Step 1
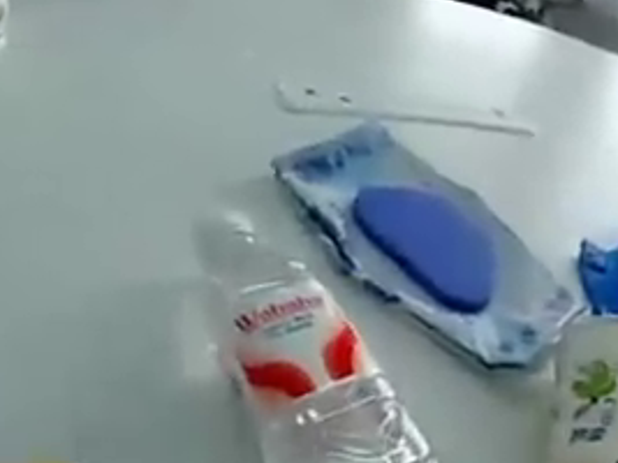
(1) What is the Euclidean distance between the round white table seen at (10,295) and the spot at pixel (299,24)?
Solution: roughly 52.2 centimeters
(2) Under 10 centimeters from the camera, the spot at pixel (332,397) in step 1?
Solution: no
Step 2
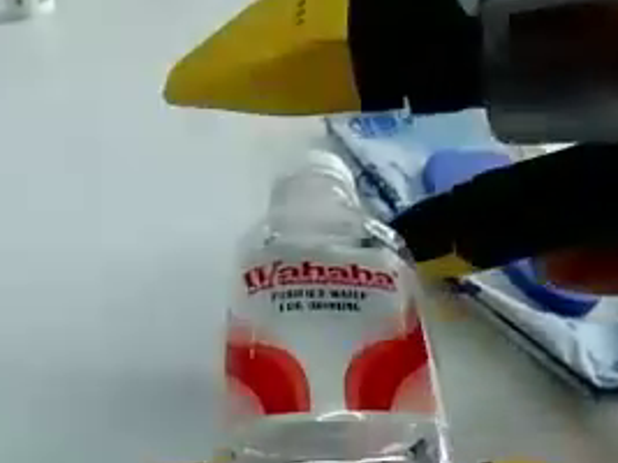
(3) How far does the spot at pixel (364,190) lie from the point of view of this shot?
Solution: roughly 23.1 centimeters
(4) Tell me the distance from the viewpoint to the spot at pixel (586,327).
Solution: roughly 17.6 centimeters
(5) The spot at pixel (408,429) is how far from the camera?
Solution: roughly 8.9 centimeters
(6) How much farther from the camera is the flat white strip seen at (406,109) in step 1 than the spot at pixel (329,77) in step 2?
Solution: 39.4 centimeters
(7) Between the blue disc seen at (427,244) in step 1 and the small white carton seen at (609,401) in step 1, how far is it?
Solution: roughly 15.4 centimeters
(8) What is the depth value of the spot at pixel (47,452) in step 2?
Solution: roughly 12.3 centimeters
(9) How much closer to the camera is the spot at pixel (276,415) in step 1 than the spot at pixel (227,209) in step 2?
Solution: 5.2 centimeters
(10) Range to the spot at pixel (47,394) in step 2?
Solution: roughly 13.8 centimeters
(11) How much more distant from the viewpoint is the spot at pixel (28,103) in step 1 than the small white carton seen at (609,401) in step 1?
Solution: roughly 18.9 centimeters
